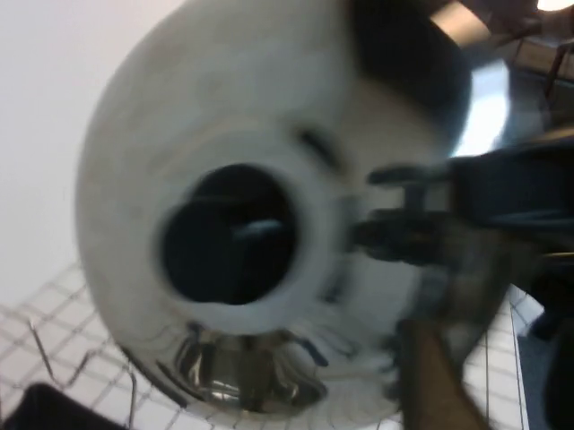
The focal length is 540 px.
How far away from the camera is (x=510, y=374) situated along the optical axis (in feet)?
2.243

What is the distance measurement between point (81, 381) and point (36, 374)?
0.153ft

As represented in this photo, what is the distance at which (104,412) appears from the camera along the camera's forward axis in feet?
1.808

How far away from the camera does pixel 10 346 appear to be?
601mm

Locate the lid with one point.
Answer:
(180, 134)

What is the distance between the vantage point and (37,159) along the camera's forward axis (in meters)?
0.611

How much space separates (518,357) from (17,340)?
0.622m

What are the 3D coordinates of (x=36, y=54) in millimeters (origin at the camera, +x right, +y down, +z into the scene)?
(-260, -169, 560)

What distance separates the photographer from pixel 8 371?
572mm

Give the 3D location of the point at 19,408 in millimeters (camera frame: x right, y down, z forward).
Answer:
(-253, 180, 509)

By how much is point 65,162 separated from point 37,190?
5.6 centimetres

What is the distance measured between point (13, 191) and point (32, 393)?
21.7cm

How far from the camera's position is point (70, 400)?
1.677ft

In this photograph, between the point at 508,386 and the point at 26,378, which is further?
the point at 508,386

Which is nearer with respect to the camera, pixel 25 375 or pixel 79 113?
pixel 25 375

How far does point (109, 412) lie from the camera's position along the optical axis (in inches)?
21.74

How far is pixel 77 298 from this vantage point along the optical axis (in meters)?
0.692
